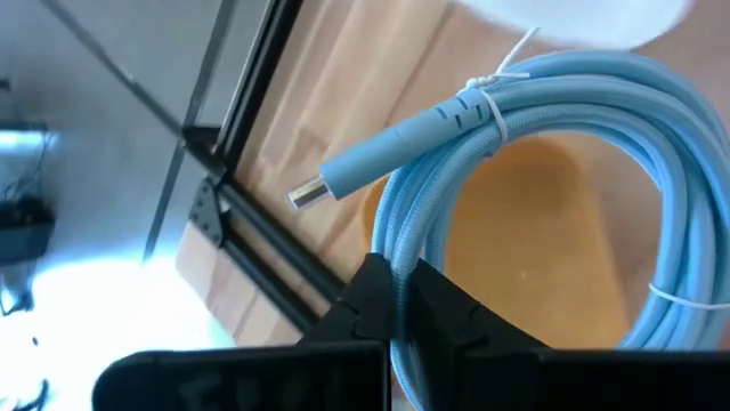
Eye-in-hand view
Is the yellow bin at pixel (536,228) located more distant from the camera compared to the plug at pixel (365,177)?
yes

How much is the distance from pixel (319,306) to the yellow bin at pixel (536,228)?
about 22.0 cm

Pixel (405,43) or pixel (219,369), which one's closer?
pixel (219,369)

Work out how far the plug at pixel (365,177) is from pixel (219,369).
about 6.3 cm

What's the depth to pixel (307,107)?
about 35.7 cm

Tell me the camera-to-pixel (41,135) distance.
about 235.7 cm

